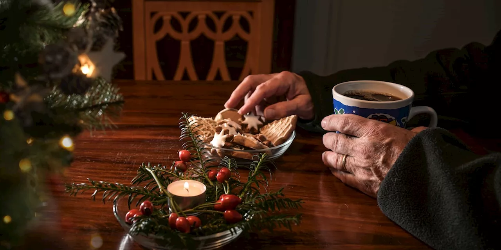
How far does the lit tealight candle at column 187, row 193 sit from the glass bowl at column 251, row 153?
A. 322 millimeters
B. 75 millimeters
C. 155 millimeters
D. 670 millimeters
C
which one is more distant the cookie at column 248, row 142 or the lit tealight candle
A. the cookie
B. the lit tealight candle
A
How far back from the lens is the glass bowl at column 251, row 153?
A. 130 millimeters
B. 453 millimeters
C. 843 millimeters
D. 243 millimeters
C
Depth of the gingerbread cookie at column 280, row 129 from the viewer?
A. 926 millimeters
B. 3096 millimeters
C. 506 millimeters
D. 1693 millimeters
A
How far into the scene is the blue ceramic mug at column 380, row 107, counting from the camera?
A. 1802 millimeters
B. 827 millimeters
B
So is the surface at column 311, row 116 further from the camera than 400 millimeters, would you say?
A. Yes
B. No
A
Say which is nearer to the lens: the surface at column 17, row 174 or the surface at column 391, row 91.
A. the surface at column 17, row 174
B. the surface at column 391, row 91
A
